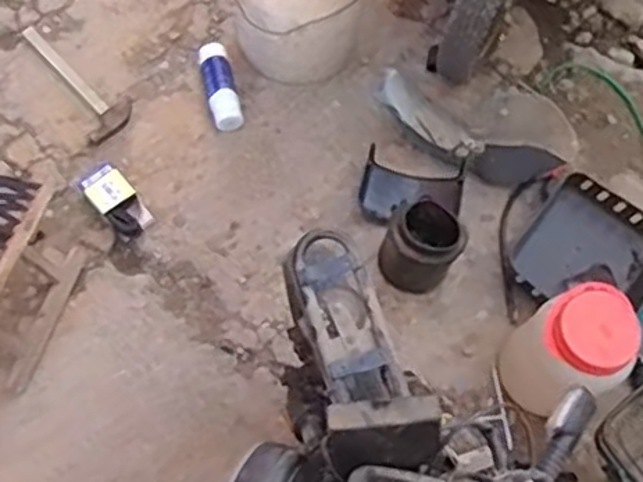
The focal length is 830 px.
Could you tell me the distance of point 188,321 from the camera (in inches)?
63.76

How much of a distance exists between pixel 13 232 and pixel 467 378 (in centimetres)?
87.7

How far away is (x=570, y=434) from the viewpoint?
80.3 cm

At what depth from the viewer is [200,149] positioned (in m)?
1.778

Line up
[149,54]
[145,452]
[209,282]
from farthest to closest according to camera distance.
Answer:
[149,54]
[209,282]
[145,452]

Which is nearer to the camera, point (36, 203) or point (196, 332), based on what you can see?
point (36, 203)

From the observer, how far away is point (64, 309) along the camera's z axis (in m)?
1.588

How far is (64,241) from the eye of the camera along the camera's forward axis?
165.9 centimetres

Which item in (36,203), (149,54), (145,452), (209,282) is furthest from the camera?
(149,54)

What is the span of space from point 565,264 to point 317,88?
2.186 ft

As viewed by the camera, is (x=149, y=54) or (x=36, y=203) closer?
(x=36, y=203)

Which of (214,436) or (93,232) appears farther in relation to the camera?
(93,232)

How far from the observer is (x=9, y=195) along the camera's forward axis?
4.392 ft

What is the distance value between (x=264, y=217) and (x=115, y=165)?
0.334 m

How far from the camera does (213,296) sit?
1649 mm

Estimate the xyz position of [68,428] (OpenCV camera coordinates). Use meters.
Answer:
(-0.465, 0.345, 1.501)

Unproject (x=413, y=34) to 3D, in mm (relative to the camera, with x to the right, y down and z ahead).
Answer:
(214, -485, 1993)

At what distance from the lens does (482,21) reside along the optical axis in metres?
1.603

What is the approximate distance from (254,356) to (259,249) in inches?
8.68

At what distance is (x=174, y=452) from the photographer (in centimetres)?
149.3

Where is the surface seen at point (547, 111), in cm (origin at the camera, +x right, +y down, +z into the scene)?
(47.6, -27.2, 180.2)

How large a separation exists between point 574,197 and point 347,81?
0.562 m

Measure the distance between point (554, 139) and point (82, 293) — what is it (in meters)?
1.025
